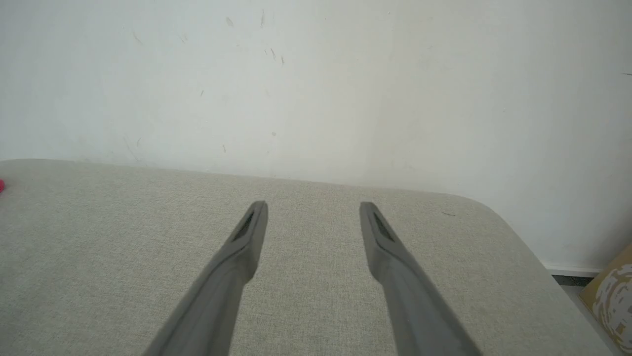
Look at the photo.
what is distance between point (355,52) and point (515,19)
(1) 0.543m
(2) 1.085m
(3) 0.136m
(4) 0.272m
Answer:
(4)
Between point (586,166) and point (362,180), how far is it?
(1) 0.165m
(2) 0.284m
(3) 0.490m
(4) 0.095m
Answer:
(3)
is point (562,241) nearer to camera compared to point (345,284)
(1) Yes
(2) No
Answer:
(2)
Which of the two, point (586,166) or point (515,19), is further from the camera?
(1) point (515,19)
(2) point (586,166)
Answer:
(2)
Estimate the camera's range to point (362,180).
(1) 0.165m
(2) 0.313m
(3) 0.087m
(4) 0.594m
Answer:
(4)
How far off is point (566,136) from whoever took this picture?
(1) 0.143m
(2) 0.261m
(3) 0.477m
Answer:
(3)
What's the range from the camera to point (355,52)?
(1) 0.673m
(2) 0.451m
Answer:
(2)
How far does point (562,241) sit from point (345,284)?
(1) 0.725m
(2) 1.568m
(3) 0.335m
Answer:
(1)
